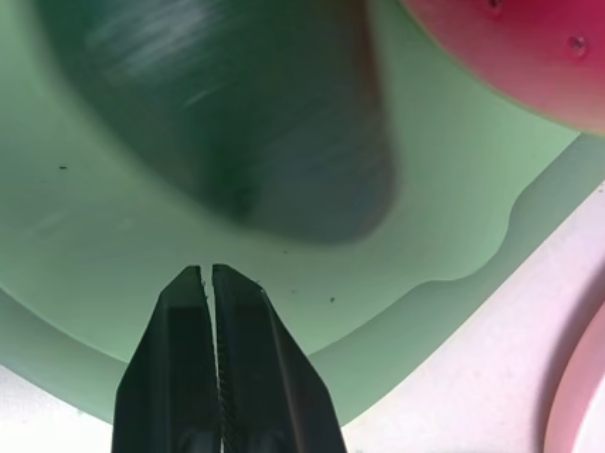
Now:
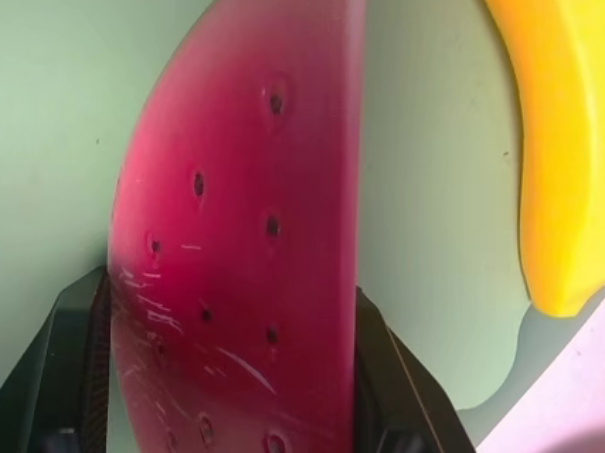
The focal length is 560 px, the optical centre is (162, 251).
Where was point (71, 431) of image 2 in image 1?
on the gripper
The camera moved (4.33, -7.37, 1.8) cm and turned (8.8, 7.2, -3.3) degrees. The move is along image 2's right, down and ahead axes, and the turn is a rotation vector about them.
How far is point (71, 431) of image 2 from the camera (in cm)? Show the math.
Same point in image 1: it moves with the camera, so can't triangulate
Depth ≈ 8.0 cm
